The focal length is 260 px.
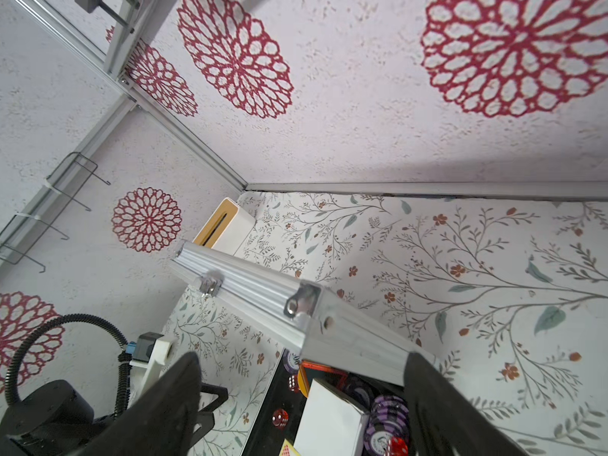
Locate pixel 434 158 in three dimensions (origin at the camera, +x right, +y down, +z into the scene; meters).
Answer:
(0.204, -0.101, 0.396)

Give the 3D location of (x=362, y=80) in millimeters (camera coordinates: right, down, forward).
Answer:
(80, -186, 342)

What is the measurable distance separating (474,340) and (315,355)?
241 mm

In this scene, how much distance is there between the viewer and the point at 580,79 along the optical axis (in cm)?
23.6

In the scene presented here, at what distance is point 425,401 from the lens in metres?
0.081

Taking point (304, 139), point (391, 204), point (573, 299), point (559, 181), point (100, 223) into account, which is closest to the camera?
point (573, 299)

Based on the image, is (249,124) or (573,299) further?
(249,124)

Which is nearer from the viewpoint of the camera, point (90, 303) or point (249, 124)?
point (249, 124)

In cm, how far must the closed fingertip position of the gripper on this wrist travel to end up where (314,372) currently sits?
27.8

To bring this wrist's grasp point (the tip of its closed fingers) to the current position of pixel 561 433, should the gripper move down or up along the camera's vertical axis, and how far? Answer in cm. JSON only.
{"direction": "down", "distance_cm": 10.9}

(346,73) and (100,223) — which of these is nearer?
(346,73)

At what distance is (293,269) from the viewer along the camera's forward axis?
1.667 ft

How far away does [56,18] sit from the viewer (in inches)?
20.90

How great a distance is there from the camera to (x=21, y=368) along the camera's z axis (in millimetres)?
588

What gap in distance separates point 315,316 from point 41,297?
78.6 cm

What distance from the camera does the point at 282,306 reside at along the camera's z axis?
136 millimetres

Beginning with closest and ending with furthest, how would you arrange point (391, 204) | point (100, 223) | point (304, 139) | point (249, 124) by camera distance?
point (391, 204), point (304, 139), point (249, 124), point (100, 223)

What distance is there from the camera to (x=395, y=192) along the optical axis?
444 mm

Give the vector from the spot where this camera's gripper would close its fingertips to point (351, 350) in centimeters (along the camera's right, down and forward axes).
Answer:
(2.7, 1.4, 4.7)

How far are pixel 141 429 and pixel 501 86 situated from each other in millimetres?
376

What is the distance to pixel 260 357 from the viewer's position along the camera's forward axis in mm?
454

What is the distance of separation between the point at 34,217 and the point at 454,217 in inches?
31.88

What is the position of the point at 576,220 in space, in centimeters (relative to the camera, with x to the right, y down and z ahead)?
(29.1, -0.8, 27.3)

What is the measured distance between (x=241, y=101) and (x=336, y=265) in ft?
1.159

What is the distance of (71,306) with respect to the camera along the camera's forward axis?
63.4 centimetres

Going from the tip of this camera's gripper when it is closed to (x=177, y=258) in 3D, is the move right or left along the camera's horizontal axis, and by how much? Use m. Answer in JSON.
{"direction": "left", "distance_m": 0.126}

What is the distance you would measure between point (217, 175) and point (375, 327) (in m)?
0.795
